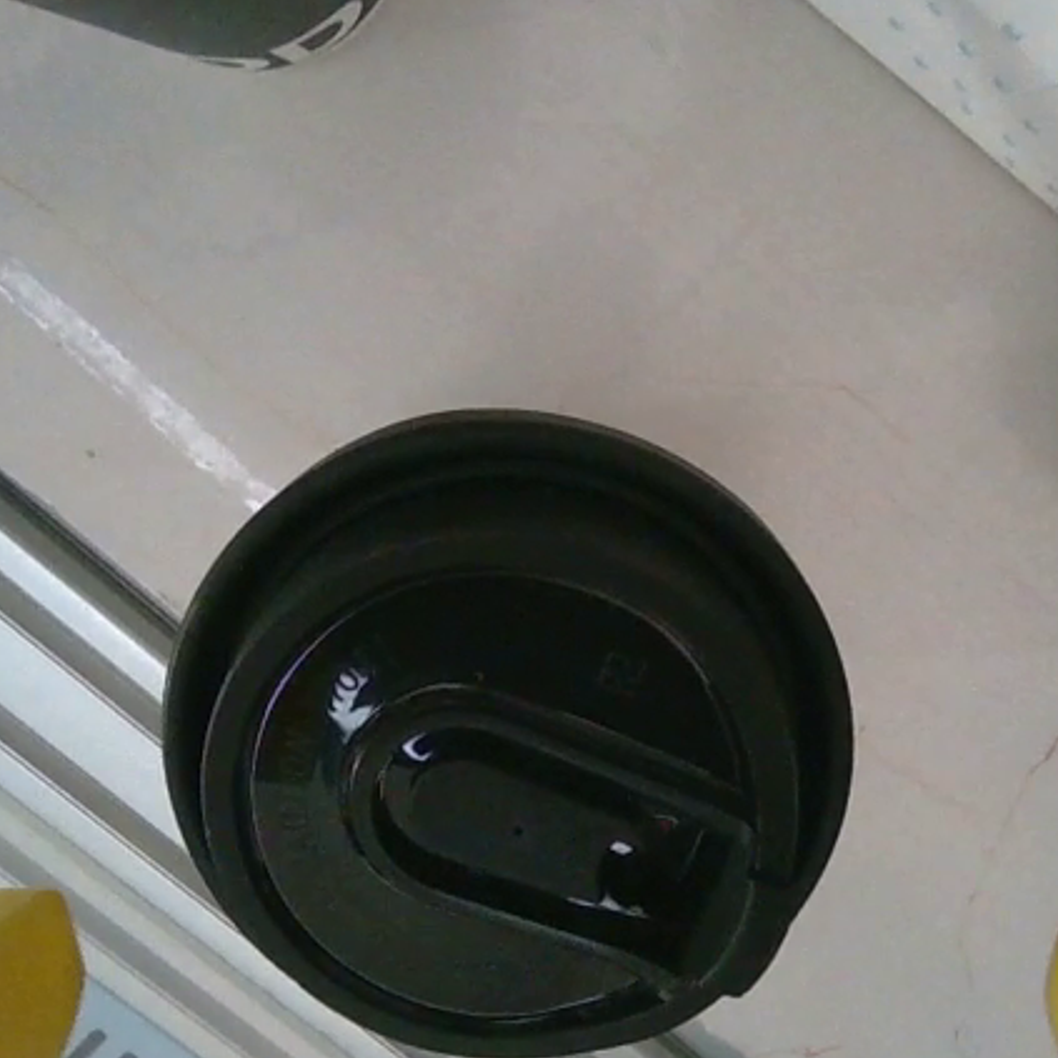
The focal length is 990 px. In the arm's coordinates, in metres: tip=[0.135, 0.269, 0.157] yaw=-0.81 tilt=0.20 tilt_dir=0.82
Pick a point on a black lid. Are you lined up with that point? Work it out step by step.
Black lid: pixel (508, 704)
Going straight down, the gripper lands at: (566, 837)
Offset right in the image: about -0.007 m
Offset up in the image: about 0.016 m
Image right, in the arm's axes = (cos(yaw), sin(yaw)) = (cos(-0.81), sin(-0.81)) = (0.689, -0.724)
Image up, in the arm's axes = (-sin(yaw), cos(yaw)) = (0.724, 0.689)
Move = offset right * image right + offset up * image up = -0.007 * (0.689, -0.724) + 0.016 * (0.724, 0.689) = (0.007, 0.016) m
New position = tip + move = (0.135, 0.269) + (0.007, 0.016) = (0.142, 0.285) m
Length of the move = sqrt(0.007^2 + 0.016^2) = 0.017 m
Lined up (within 0.02 m)? 0.017 < 0.02, so yes
